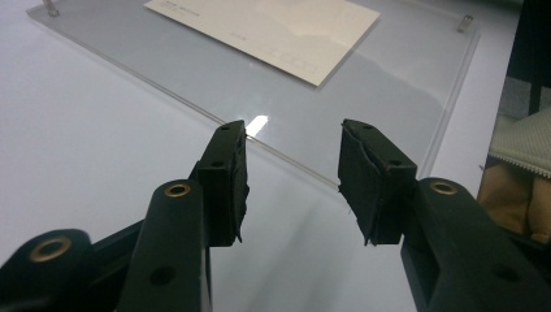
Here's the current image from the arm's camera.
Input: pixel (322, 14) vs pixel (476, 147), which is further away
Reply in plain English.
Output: Pixel (322, 14), by depth.
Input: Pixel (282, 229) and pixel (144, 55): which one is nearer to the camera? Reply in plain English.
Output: Pixel (282, 229) is the nearer one.
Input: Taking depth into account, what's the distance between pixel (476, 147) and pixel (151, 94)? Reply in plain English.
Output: Around 227 millimeters, point to point.
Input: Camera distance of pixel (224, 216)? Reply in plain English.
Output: 82 millimeters from the camera.
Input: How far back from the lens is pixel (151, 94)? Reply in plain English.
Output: That's 197 millimeters.
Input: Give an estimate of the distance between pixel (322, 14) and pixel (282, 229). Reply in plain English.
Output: I'd say 225 millimeters.
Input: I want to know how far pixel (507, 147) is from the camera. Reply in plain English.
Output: 207 millimeters.
